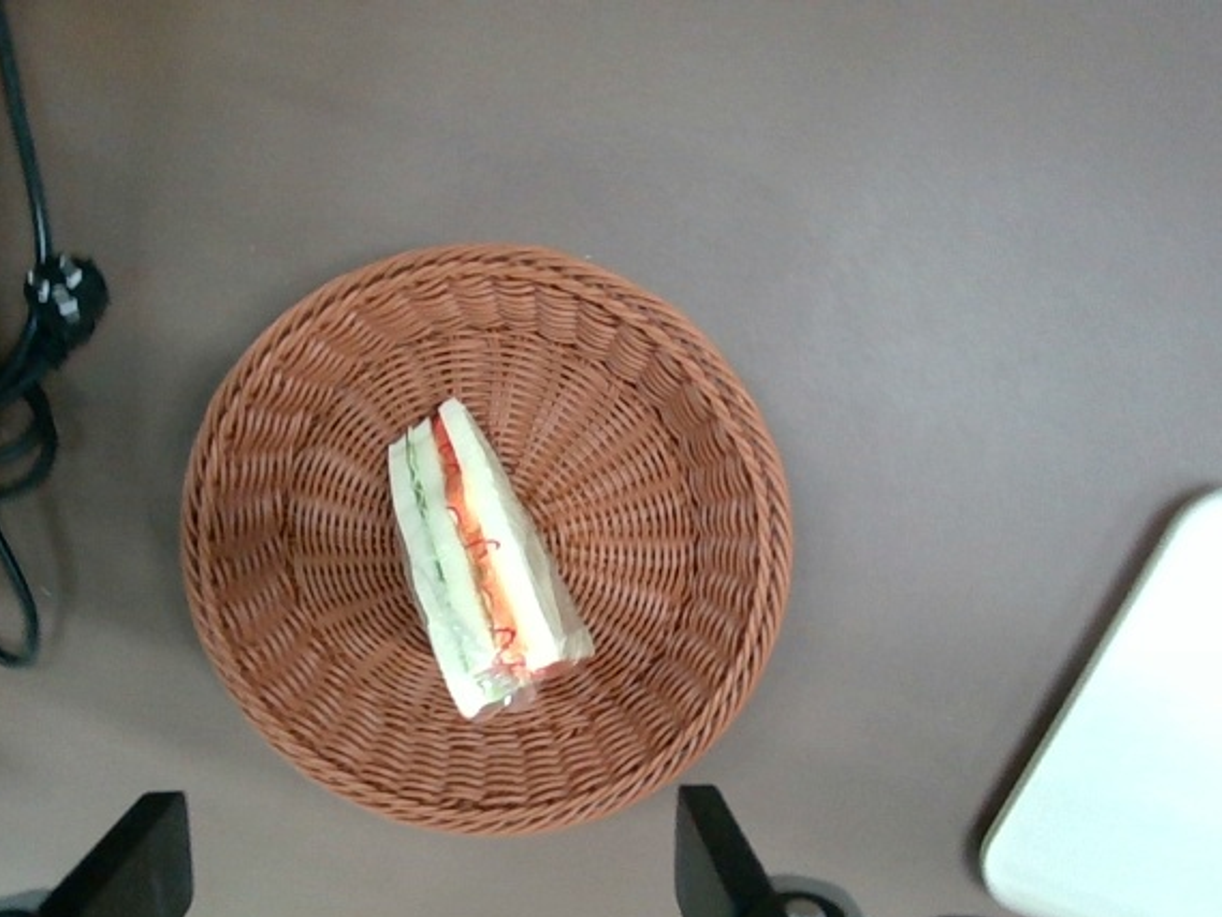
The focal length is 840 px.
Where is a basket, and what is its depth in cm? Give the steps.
Position in the image: (686, 452)
Endpoints: (181, 541), (791, 541)
Span in pixels = 791 - 181 = 610 px
Actual span ≈ 29.1 cm
Distance = focal length · actual span / span in pixels = 840 · 29.1 / 610 = 40.1 cm
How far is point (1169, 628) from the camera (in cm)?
44.7
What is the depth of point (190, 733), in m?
0.482
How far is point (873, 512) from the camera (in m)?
0.441
